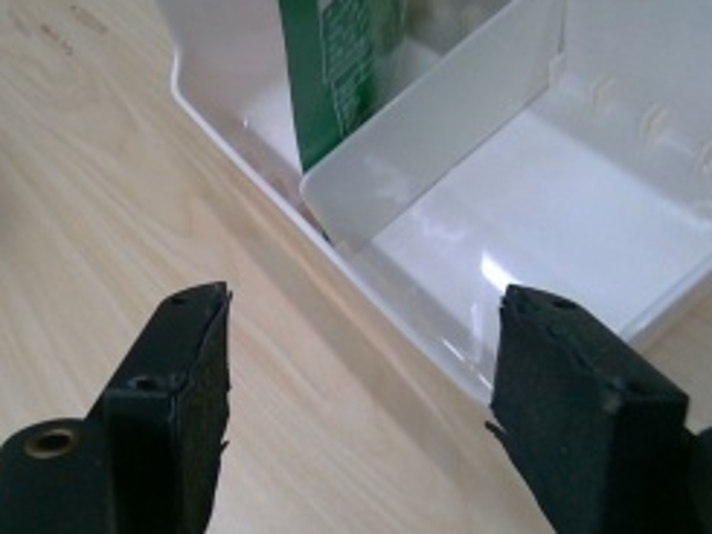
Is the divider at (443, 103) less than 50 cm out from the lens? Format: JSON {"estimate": true}
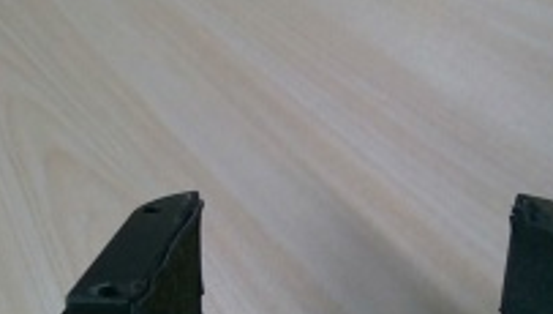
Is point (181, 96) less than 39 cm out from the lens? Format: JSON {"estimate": true}
